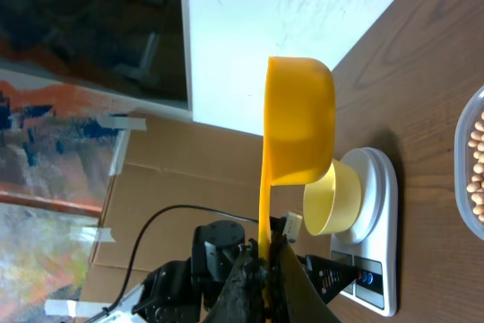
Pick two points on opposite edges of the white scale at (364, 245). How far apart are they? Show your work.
Actual size ≈ 21.2 cm
Edges: (363, 305), (365, 148)
Size in the image = √((365 − 363)² + (305 − 148)²) = 157 px
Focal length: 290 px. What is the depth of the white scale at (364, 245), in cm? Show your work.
Depth = focal length × actual size ÷ size in the image = 290 × 21.2 ÷ 157 = 39.2 cm
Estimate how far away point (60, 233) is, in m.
1.06
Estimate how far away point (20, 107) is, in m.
1.11
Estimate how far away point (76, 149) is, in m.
1.12
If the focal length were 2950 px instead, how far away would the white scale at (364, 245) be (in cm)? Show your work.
Depth = focal length × actual size ÷ size in the image = 2950 × 21.2 ÷ 157 = 398.3 cm
